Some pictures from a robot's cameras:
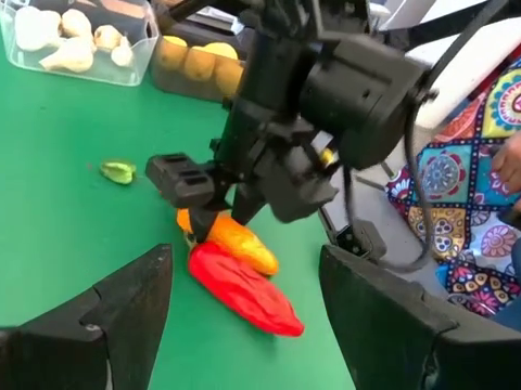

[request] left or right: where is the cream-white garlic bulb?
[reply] left
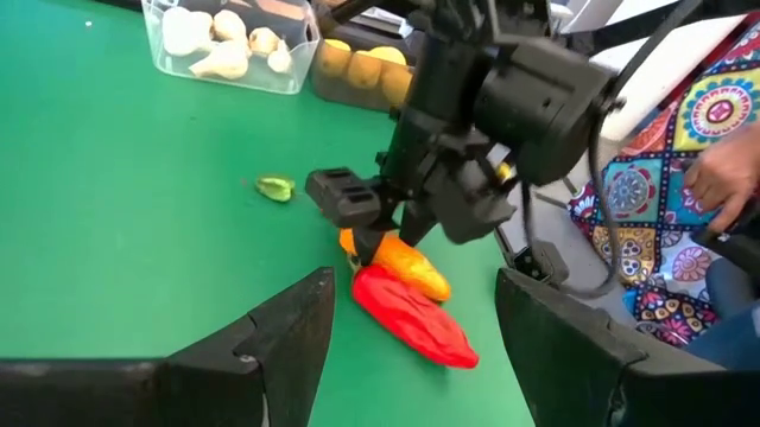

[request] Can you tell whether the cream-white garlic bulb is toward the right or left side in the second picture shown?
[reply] left
